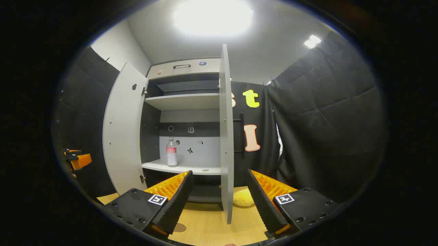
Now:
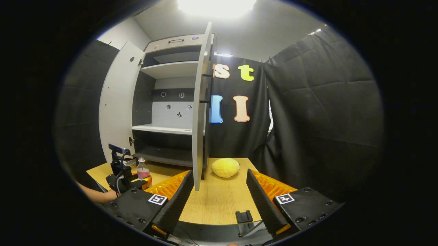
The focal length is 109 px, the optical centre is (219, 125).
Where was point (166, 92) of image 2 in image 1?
[174, 127]
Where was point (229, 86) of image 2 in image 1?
[236, 116]
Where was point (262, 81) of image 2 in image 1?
[267, 105]
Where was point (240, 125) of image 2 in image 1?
[250, 155]
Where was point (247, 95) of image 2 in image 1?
[255, 123]
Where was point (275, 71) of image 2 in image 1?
[280, 93]
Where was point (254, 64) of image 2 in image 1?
[257, 88]
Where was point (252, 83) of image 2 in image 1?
[258, 109]
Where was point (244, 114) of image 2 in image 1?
[254, 143]
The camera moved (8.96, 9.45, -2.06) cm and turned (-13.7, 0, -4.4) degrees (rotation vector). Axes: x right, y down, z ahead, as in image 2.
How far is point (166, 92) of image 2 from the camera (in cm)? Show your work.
In image 1: (174, 127)
Lens distortion: too large to triangulate
Depth ≈ 74.8 cm
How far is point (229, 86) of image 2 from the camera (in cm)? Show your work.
In image 1: (236, 116)
Lens distortion: too large to triangulate
Depth ≈ 101.4 cm
